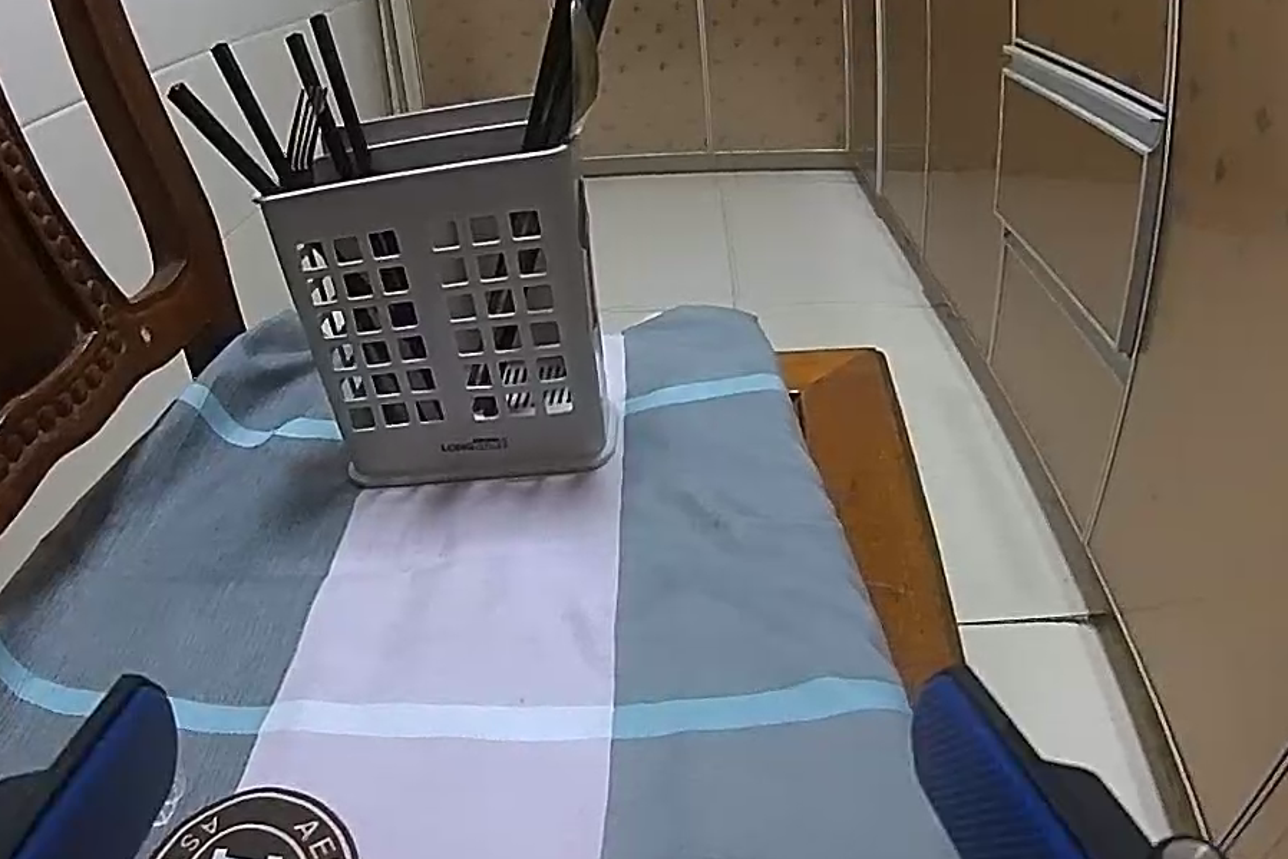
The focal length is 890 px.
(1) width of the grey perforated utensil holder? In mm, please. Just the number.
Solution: 137
